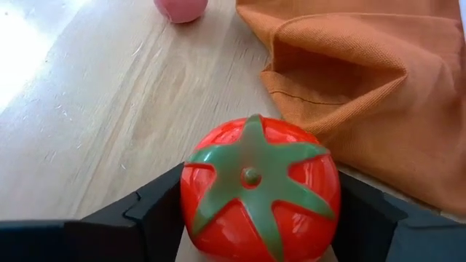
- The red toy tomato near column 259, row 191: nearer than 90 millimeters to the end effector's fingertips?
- Yes
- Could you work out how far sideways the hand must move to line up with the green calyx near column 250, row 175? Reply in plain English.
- The left/right displacement of the green calyx near column 250, row 175 relative to the tool tip is 5 millimeters left.
